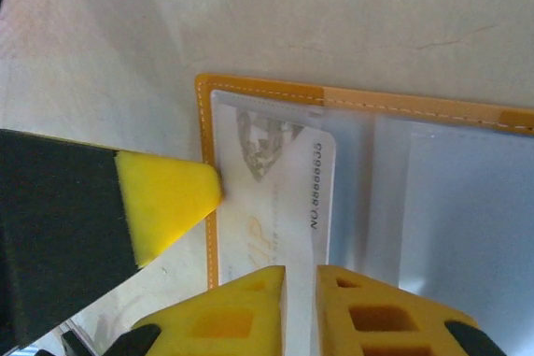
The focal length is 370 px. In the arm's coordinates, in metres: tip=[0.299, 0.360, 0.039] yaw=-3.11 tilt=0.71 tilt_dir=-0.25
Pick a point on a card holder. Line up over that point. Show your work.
Card holder: at (465, 201)
Where the gripper would land: (341, 253)
Offset right in the image ~ 0.033 m
Offset up in the image ~ 0.025 m
Image right, in the arm's axes = (cos(yaw), sin(yaw)) = (cos(-3.11), sin(-3.11)) = (-1.000, -0.032)
Image up, in the arm's axes = (-sin(yaw), cos(yaw)) = (0.032, -1.000)
Move = offset right * image right + offset up * image up = 0.033 * (-1.000, -0.032) + 0.025 * (0.032, -1.000) = (-0.032, -0.026) m
Target = tip + move = (0.299, 0.360) + (-0.032, -0.026) = (0.267, 0.334) m
Length of the move = sqrt((-0.032)**2 + (-0.026)**2) = 0.041 m
Lined up before moving (within 0.02 m)? 0.041 >= 0.02, so no
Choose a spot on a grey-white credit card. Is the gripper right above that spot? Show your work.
Grey-white credit card: at (274, 163)
Where the gripper would land: (341, 253)
Offset right in the image ~ -0.027 m
Offset up in the image ~ 0.021 m
Image right, in the arm's axes = (cos(yaw), sin(yaw)) = (cos(-3.11), sin(-3.11)) = (-1.000, -0.032)
Image up, in the arm's axes = (-sin(yaw), cos(yaw)) = (0.032, -1.000)
Move = offset right * image right + offset up * image up = -0.027 * (-1.000, -0.032) + 0.021 * (0.032, -1.000) = (0.028, -0.020) m
Target = tip + move = (0.299, 0.360) + (0.028, -0.020) = (0.327, 0.340) m
Length of the move = sqrt(0.028**2 + (-0.020)**2) = 0.034 m
Lined up (within 0.02 m)? 0.034 >= 0.02, so no
